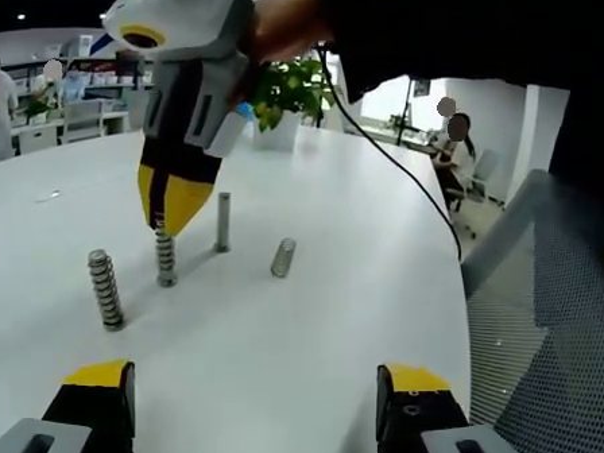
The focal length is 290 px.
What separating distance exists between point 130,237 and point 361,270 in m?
0.25

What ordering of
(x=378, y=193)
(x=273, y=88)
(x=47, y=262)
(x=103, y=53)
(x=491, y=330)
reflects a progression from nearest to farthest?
1. (x=47, y=262)
2. (x=491, y=330)
3. (x=378, y=193)
4. (x=273, y=88)
5. (x=103, y=53)

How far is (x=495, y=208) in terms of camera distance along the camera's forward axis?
13.544 ft

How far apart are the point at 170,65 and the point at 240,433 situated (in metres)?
0.24

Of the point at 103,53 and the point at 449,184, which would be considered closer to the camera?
the point at 449,184

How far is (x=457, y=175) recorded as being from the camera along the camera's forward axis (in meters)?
2.48

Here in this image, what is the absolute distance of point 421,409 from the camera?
0.08 metres

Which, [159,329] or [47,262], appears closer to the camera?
[159,329]

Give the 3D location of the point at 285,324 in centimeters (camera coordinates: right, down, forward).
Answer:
(-1.1, 7.1, 19.8)

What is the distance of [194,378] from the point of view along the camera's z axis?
0.14 m

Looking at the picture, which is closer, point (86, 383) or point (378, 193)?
point (86, 383)

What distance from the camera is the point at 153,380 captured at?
129 mm

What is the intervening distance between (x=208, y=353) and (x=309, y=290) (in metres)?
0.11

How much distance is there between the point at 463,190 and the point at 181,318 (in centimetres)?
289.4

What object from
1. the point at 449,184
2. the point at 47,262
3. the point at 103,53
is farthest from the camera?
the point at 103,53

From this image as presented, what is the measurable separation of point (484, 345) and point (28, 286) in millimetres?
425

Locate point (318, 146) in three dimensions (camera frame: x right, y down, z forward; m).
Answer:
(0.070, -0.309, 1.072)

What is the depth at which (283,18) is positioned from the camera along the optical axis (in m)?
0.16

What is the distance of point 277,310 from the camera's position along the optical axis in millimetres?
209

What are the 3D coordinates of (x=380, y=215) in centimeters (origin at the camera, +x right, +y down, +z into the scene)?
(12.8, -1.9, 45.1)

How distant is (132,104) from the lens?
227.9 cm

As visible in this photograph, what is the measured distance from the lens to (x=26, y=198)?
307mm

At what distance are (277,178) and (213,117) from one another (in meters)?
0.40
